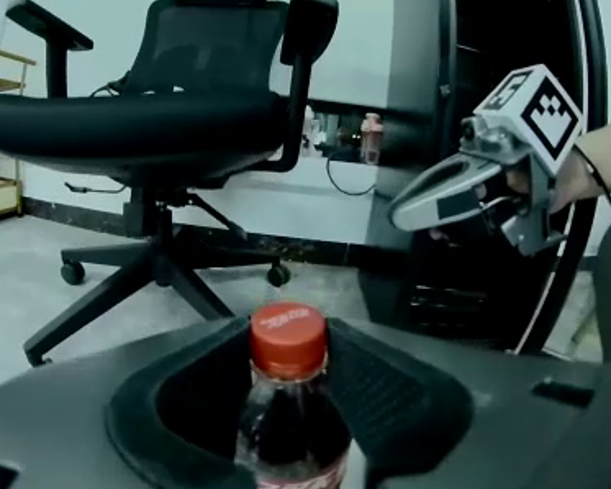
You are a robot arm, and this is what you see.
(1) Checking: how far is the point located at (413, 71) from point (470, 46)? Write numbers in words.
Solution: Thirty-four centimetres.
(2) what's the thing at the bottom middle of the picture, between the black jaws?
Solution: a bottle of dark drink
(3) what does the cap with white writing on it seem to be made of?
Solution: it looks like it's made of plastic.
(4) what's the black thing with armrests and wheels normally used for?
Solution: it's normally used for sitting on, like at a desk.
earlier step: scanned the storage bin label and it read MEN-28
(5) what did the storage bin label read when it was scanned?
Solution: MEN-28
